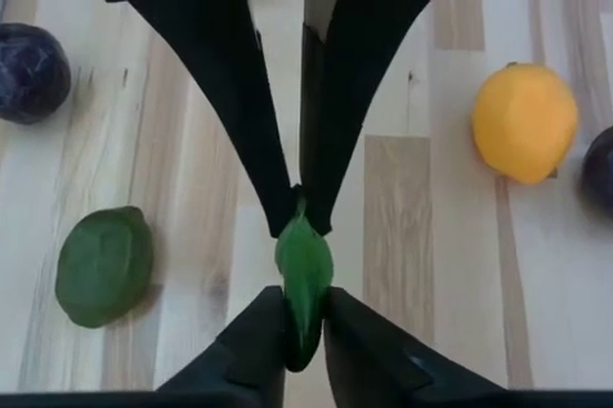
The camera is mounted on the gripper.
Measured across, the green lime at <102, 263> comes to 0.05 meters.
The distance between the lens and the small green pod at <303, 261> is 0.10 meters.
